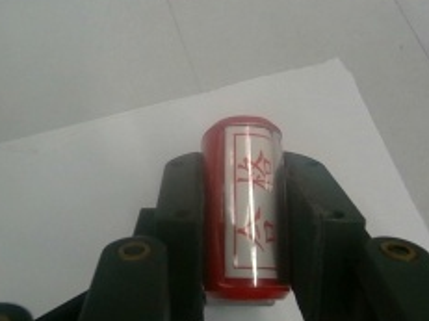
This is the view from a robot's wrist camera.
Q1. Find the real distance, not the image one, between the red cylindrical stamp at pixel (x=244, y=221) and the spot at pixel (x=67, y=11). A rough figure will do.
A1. 13 cm

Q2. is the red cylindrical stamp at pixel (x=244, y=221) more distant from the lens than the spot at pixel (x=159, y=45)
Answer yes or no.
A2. no

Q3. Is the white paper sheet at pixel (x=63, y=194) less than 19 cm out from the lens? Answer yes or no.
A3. yes

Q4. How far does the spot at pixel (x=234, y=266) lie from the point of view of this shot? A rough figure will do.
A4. 9 cm

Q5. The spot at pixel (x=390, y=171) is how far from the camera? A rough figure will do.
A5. 15 cm

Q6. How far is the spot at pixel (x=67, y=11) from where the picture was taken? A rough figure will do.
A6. 17 cm

